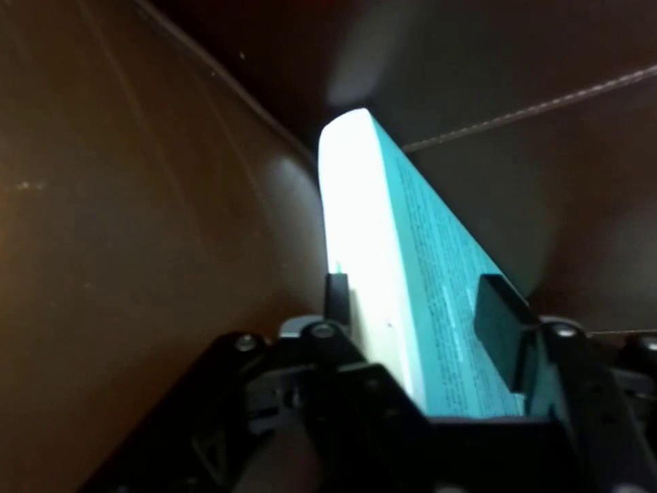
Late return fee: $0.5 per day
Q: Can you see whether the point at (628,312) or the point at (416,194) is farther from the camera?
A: point at (628,312)
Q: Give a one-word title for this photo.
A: Grasp
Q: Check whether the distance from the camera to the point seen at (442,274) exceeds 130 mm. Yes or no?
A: yes
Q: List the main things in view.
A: Book, brown leather-like surfaces, black gripper
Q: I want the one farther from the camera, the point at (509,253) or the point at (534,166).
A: point at (509,253)
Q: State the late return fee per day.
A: The late return fee is $0.5 per day.
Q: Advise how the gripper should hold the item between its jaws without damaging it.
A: Grip gently, keeping pages closed
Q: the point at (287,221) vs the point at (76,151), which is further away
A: point at (287,221)
